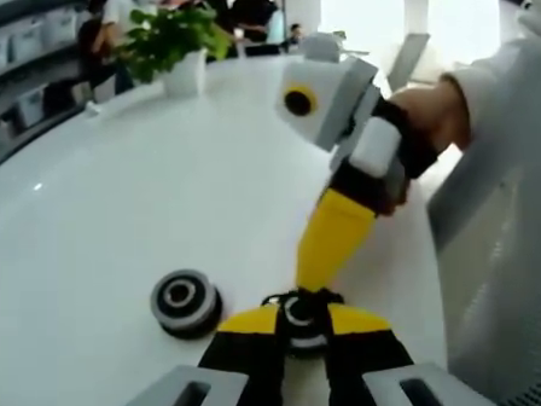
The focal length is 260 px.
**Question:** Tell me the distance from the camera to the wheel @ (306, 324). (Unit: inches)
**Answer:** It's 4.5 inches away.

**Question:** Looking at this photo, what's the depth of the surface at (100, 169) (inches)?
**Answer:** The depth is 13.2 inches.

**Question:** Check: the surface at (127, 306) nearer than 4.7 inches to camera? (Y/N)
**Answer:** N.

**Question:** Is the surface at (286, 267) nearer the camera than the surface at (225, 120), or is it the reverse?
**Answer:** The surface at (286, 267) is nearer the lens.

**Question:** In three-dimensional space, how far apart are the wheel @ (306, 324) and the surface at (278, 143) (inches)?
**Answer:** Close to 10.5 inches.

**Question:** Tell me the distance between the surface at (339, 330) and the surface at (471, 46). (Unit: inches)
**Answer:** Estimated: 221.0 inches.

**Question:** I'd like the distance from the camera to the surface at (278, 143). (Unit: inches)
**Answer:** Somewhere near 13.4 inches.

